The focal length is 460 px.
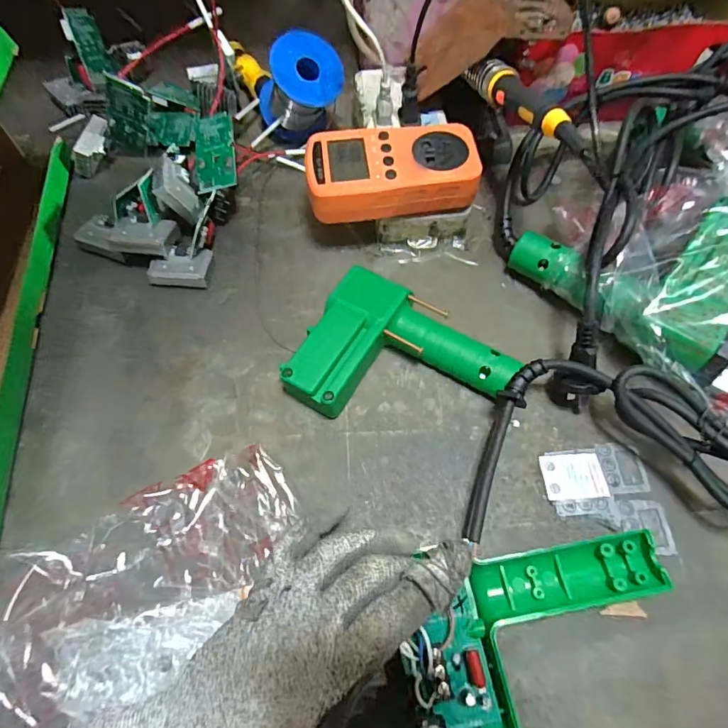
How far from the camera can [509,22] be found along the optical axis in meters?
0.375

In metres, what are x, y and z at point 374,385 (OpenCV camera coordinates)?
(0.007, 0.016, 0.336)

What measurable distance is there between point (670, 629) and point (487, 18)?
461mm

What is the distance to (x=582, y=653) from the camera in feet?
0.869

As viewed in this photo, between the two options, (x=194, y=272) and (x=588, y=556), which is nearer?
(x=588, y=556)

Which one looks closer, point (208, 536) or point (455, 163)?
point (208, 536)

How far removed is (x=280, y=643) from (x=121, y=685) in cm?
10.7

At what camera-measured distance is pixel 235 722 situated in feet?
0.624

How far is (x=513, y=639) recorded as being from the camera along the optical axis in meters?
0.269

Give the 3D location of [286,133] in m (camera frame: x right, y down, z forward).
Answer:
(-0.073, -0.218, 0.437)

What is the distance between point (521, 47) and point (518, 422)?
328 millimetres

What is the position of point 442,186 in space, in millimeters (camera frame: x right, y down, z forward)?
(58, -131, 340)

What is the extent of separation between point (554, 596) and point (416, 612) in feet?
0.381

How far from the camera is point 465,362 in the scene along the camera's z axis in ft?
1.064

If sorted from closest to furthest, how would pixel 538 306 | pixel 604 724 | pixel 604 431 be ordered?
pixel 604 724 < pixel 604 431 < pixel 538 306

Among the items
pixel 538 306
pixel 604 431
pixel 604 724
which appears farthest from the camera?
pixel 538 306

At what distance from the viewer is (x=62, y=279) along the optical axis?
379mm

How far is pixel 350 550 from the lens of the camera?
0.743 ft

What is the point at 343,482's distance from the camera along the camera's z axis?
1.009 ft

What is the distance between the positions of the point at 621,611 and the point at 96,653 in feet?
0.964

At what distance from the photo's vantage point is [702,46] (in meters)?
0.389

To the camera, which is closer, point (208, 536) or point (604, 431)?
point (208, 536)

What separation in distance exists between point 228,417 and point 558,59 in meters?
0.405
